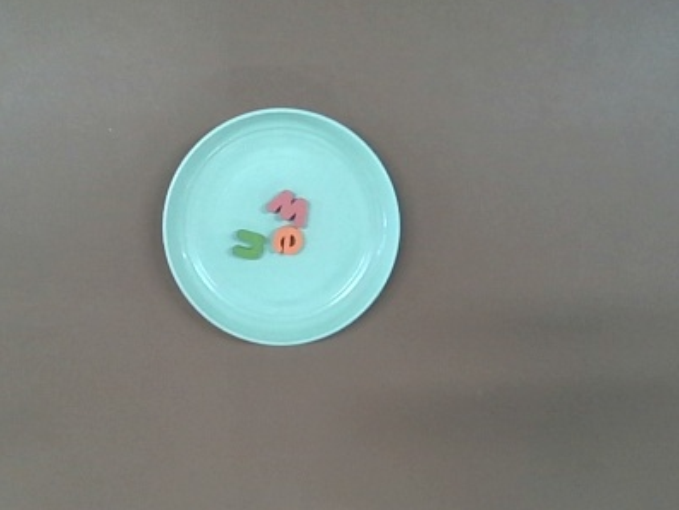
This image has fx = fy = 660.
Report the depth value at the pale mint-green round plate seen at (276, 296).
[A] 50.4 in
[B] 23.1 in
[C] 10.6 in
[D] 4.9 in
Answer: B
